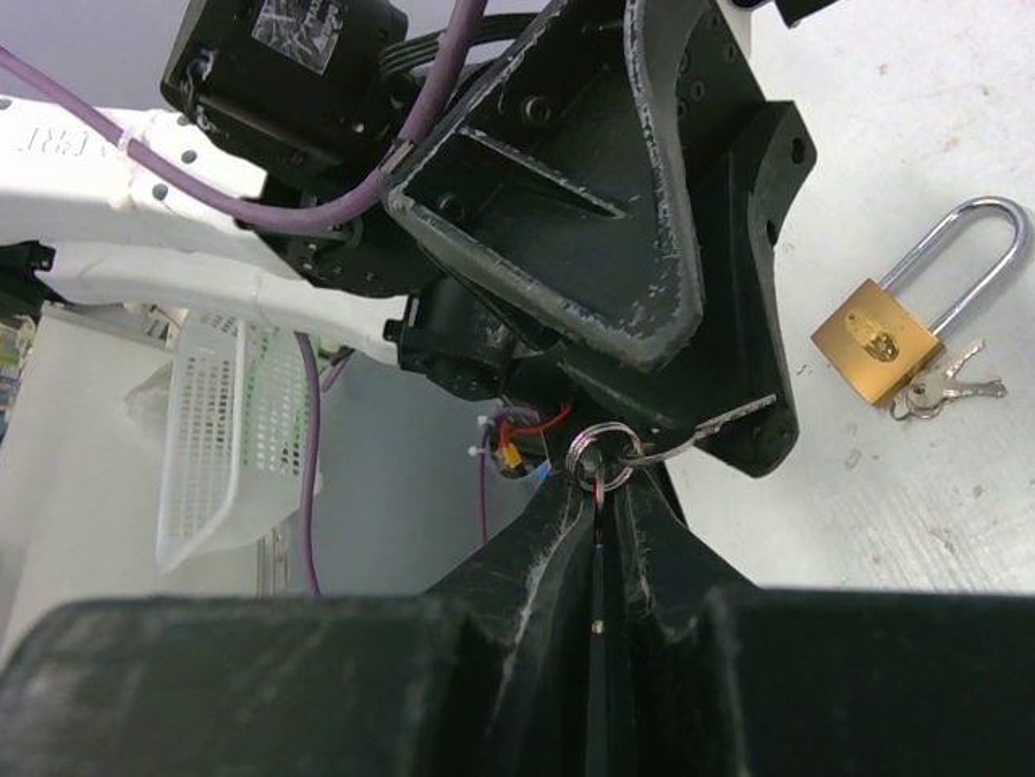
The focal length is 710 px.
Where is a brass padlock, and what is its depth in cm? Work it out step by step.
Pixel: (877, 343)
Edges: (843, 376), (1014, 204)
Size in the image = sqrt((1014 - 843)^2 + (376 - 204)^2) = 243 px
Physical size ≈ 11.7 cm
Distance from the camera = focal length * physical size / size in the image = 710 * 11.7 / 243 = 34.2 cm
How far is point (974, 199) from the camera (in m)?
0.357
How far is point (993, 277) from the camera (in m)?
0.340
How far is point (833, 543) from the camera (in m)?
0.361
